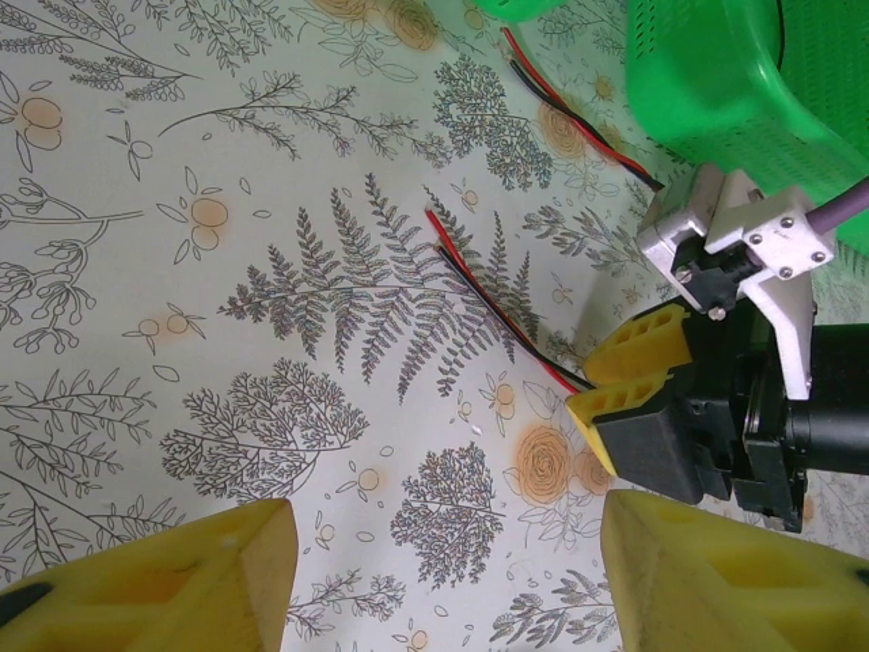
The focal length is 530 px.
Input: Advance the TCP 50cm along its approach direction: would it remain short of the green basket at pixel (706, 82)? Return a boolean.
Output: False
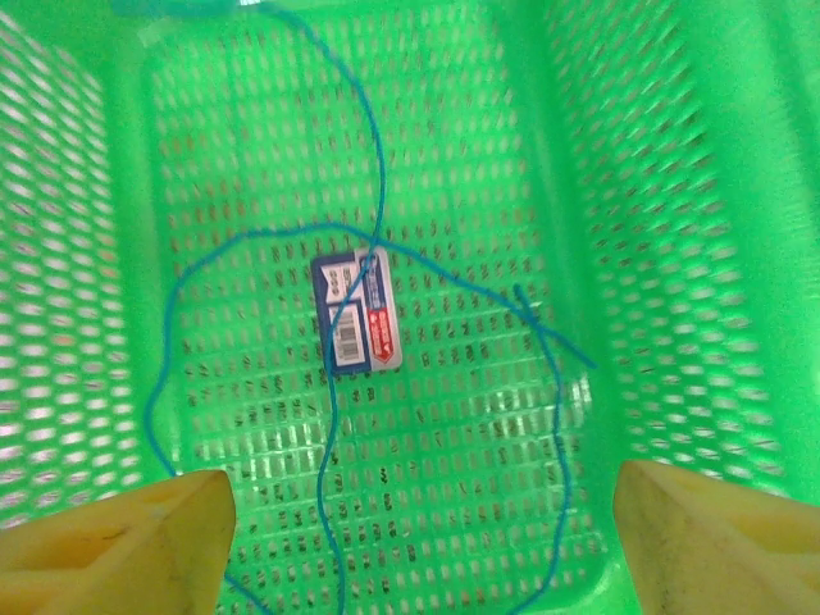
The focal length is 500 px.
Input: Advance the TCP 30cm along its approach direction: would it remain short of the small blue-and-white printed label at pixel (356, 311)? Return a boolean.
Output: False
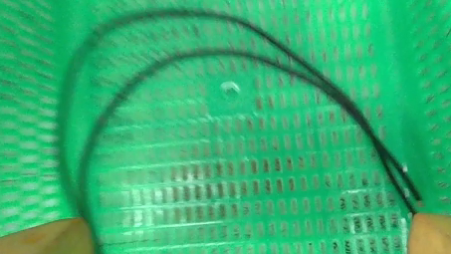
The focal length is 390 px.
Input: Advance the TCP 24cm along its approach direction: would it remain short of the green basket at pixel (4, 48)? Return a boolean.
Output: False
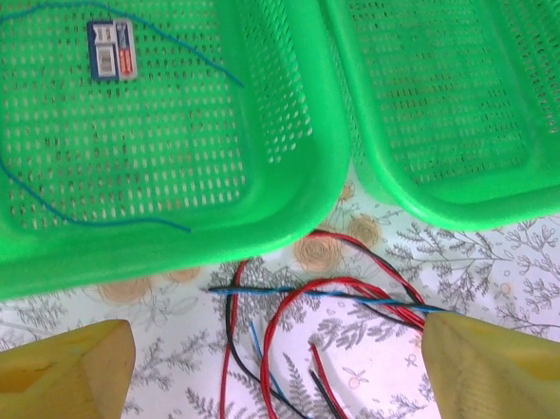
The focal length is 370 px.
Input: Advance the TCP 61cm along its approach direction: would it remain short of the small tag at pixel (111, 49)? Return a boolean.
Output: False
